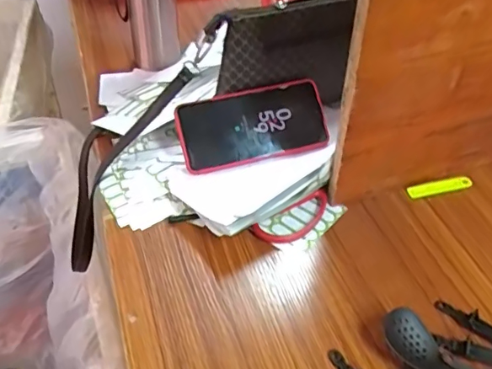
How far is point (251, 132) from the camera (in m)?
0.536
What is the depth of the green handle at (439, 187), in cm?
54.9
